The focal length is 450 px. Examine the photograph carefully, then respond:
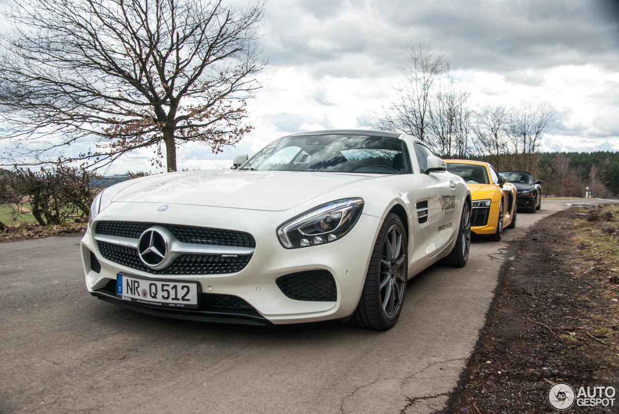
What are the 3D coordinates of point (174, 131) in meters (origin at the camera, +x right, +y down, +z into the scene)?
(-4.33, -2.44, 14.59)

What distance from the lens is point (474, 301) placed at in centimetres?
367

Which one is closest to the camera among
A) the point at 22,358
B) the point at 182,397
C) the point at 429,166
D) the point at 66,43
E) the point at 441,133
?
the point at 182,397

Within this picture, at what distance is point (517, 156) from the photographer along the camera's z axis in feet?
115

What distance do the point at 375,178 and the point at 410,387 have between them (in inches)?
58.8

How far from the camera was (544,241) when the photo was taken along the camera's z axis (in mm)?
7363

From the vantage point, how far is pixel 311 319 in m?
2.48

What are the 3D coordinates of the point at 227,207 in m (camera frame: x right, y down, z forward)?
(-0.47, 0.00, 2.57)

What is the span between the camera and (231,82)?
1473 cm

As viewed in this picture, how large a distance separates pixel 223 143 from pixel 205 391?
44.5 ft

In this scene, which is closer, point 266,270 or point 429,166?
point 266,270

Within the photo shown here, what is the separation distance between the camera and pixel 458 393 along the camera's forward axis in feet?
6.77

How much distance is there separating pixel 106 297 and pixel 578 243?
262 inches

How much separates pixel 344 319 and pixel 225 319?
2.22 ft

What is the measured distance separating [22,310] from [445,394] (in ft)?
9.36

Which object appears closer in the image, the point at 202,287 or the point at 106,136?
the point at 202,287

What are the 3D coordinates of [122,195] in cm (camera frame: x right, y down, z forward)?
(-127, -8, 307)

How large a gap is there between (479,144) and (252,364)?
3376 centimetres

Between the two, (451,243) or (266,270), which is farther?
(451,243)

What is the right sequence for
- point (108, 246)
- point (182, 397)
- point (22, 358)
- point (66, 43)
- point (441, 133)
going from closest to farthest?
point (182, 397)
point (22, 358)
point (108, 246)
point (66, 43)
point (441, 133)

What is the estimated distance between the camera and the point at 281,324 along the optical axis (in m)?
2.81

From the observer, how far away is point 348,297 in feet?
8.20

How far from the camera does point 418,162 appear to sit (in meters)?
4.23
